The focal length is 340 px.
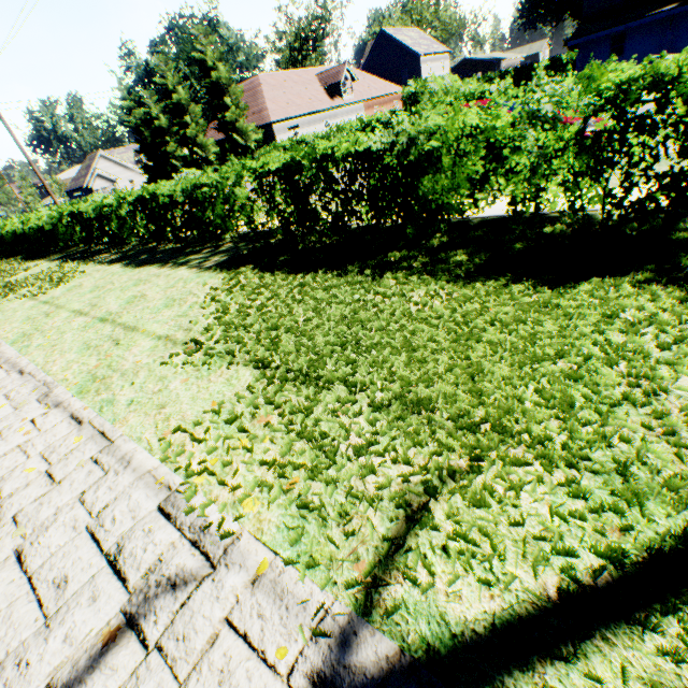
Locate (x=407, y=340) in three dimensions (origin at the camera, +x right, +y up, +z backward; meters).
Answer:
(0.65, 0.04, -3.50)

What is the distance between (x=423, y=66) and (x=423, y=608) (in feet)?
206

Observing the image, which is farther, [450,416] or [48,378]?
[48,378]

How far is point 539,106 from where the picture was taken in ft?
13.4

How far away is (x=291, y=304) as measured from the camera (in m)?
5.04

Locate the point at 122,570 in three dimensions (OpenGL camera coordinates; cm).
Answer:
(-143, -145, -221)

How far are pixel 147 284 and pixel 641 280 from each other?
8.87 m

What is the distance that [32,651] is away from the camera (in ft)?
6.34

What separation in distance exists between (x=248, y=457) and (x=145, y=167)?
46.0 m

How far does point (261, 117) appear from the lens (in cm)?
3141

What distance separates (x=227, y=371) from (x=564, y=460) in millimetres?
3283

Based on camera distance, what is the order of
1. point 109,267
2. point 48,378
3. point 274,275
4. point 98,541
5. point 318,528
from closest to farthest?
point 318,528
point 98,541
point 48,378
point 274,275
point 109,267

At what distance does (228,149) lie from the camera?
2994cm

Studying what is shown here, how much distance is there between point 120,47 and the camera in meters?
35.7

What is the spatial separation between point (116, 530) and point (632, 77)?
617 cm

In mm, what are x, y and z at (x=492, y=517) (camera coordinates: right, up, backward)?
(806, -939, -1861)

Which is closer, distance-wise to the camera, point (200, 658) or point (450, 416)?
point (200, 658)

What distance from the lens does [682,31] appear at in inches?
984

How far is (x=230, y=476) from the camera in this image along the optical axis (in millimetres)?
2645

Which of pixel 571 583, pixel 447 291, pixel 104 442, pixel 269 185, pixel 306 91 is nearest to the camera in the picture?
pixel 571 583

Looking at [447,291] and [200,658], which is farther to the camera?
[447,291]

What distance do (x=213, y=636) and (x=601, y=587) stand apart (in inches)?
75.2

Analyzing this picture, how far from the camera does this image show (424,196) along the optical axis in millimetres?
5465
